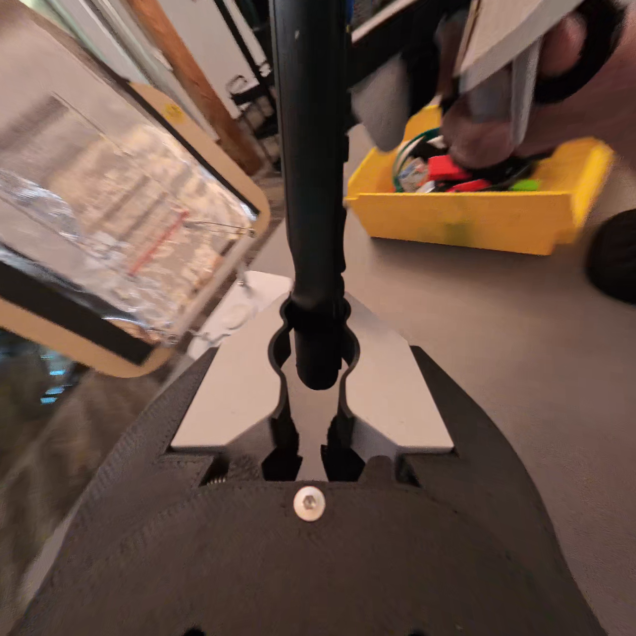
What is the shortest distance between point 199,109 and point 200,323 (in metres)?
2.756

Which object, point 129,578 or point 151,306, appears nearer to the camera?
point 129,578

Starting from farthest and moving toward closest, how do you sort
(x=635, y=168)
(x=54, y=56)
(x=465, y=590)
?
1. (x=54, y=56)
2. (x=635, y=168)
3. (x=465, y=590)

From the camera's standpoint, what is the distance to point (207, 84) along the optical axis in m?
2.381

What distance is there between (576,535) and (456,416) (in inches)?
10.03

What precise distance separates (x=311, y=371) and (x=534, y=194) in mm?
300

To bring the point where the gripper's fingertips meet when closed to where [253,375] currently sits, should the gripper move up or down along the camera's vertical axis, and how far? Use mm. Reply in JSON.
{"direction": "down", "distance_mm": 32}

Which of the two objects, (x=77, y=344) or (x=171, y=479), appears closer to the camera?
(x=171, y=479)

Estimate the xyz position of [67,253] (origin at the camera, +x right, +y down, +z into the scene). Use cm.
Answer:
(-28.8, -7.4, 30.7)

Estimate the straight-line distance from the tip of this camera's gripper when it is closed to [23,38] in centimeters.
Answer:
43.9

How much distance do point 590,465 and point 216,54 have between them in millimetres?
5446

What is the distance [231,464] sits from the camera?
0.060 m

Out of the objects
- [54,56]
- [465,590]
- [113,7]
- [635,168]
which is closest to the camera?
[465,590]

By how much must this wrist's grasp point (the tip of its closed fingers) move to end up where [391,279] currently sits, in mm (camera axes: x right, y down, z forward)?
(116, -47, 268)

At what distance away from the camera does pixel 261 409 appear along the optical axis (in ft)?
0.238

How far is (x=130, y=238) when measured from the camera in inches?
13.31

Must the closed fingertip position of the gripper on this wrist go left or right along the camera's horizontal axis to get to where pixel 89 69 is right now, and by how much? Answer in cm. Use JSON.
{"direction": "left", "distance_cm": 26.6}

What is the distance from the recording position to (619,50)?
4.91 inches

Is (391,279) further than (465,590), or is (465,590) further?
(391,279)

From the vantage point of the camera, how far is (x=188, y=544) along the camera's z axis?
0.148ft

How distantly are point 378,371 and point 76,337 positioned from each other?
38.2 cm

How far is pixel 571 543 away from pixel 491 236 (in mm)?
312

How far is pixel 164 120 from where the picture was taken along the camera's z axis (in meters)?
0.353

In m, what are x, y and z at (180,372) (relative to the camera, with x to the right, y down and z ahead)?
(-0.276, 0.109, 0.536)

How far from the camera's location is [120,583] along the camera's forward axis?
41 mm

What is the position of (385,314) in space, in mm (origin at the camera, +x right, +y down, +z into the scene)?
(99, -6, 391)

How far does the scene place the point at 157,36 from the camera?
2070 mm
